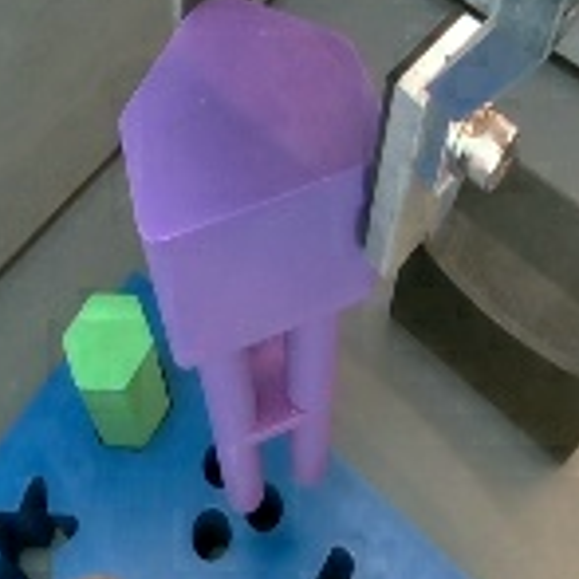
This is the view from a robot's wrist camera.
Prompt: Along the viewing direction, how far away is pixel (33, 155)?
1. 213 millimetres
2. 407 millimetres
3. 777 millimetres
4. 112 millimetres
Response: 2. 407 millimetres

Prompt: Of the two, pixel (537, 163) and pixel (474, 439), which is closest to the camera?
1. pixel (537, 163)
2. pixel (474, 439)
Response: 2. pixel (474, 439)

Prompt: Please report the distance between the lens and pixel (407, 360).
1. 662 millimetres
2. 1949 millimetres
3. 1136 millimetres
4. 386 millimetres
Response: 4. 386 millimetres

Prompt: Give the depth of pixel (348, 336) relative to the camera.
1. 392 millimetres
2. 576 millimetres
3. 267 millimetres
Response: 1. 392 millimetres

Prompt: distance pixel (474, 439) and pixel (407, 344)
1. 38 millimetres
2. 57 millimetres
Response: 2. 57 millimetres

Prompt: What's the as-the-crow-flies distance from pixel (348, 336) to pixel (537, 163)?
1. 56 millimetres
2. 179 millimetres
3. 320 millimetres
4. 100 millimetres
Response: 2. 179 millimetres

Prompt: How far away from the viewer does pixel (407, 344) sit?
1. 391 millimetres
2. 909 millimetres
3. 596 millimetres
Response: 1. 391 millimetres

